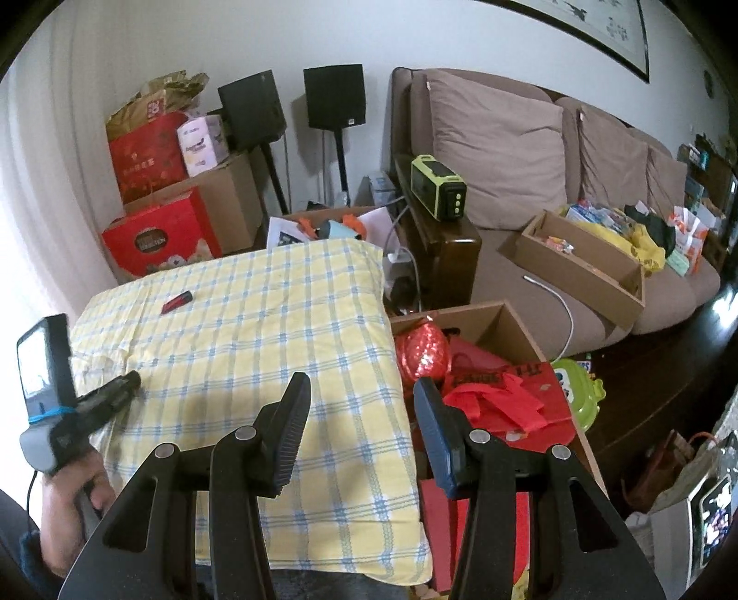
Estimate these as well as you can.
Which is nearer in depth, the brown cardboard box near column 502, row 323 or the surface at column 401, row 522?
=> the surface at column 401, row 522
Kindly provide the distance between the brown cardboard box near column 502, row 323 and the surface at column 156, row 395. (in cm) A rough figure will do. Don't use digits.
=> fifty-two centimetres
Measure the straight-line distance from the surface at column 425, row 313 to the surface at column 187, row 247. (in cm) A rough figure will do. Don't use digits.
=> sixty-two centimetres
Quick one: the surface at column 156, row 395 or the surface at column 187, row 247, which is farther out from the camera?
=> the surface at column 187, row 247
